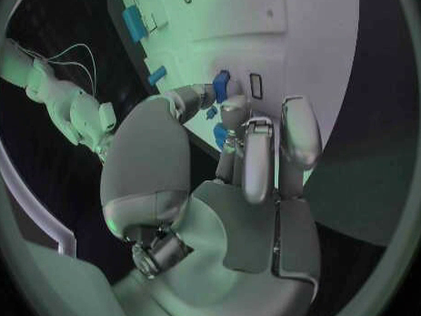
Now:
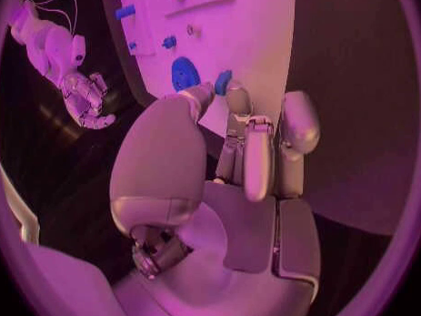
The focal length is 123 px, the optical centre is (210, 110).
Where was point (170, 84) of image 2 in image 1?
[209, 132]
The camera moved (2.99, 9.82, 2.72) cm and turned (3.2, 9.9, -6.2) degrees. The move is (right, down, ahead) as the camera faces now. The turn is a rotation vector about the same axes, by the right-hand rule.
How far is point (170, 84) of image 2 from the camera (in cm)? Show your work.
Match in image 1: (209, 132)
Lens distortion: too large to triangulate
Depth ~ 25.2 cm
